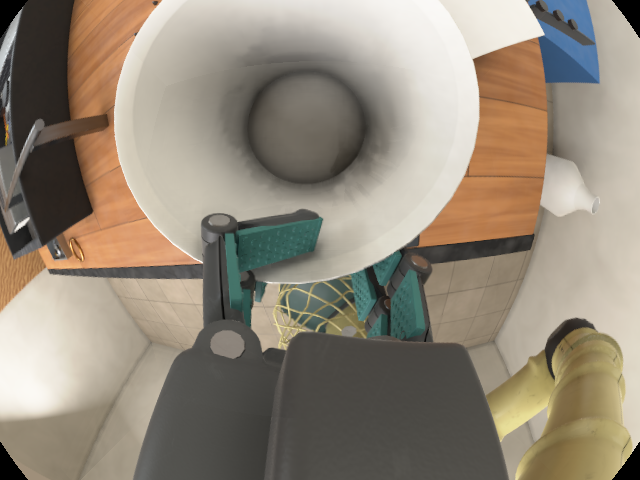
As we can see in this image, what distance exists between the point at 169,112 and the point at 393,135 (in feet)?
0.550

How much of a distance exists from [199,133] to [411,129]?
160mm

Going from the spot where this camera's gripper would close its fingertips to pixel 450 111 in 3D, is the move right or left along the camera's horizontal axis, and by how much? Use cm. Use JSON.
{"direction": "right", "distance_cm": 6.5}

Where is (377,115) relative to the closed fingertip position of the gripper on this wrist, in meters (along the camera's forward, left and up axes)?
(0.074, -0.059, 0.137)

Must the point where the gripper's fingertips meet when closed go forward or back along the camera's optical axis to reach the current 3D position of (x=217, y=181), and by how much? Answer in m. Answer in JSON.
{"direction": "forward", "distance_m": 0.025}

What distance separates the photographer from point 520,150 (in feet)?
0.853

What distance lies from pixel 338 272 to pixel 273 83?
27.0 centimetres

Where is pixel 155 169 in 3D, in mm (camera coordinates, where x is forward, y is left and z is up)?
(103, 95, 41)

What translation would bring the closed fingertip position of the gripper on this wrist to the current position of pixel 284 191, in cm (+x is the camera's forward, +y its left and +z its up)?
(10.9, 4.0, 5.9)

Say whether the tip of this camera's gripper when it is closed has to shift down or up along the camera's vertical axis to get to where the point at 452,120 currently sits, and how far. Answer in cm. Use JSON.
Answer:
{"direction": "up", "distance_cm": 6.6}

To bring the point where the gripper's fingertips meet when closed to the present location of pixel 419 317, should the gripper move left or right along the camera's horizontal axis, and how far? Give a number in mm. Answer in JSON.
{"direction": "right", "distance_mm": 32}

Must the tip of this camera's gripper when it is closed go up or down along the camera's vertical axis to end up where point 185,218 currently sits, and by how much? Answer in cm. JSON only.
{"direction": "up", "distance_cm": 1.8}

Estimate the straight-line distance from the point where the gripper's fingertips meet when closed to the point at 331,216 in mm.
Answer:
32

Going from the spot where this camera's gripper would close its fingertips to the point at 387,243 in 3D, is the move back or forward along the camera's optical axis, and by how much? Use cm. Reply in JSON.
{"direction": "back", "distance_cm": 2.9}

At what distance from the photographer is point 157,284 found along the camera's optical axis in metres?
1.576

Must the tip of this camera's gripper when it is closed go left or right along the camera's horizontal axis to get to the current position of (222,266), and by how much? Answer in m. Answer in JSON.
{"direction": "left", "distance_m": 0.032}

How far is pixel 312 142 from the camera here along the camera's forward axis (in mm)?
280

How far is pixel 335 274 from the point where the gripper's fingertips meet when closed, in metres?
0.030

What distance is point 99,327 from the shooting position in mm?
1458

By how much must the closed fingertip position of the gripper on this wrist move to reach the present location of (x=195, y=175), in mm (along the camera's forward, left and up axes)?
(1, 87, 50)
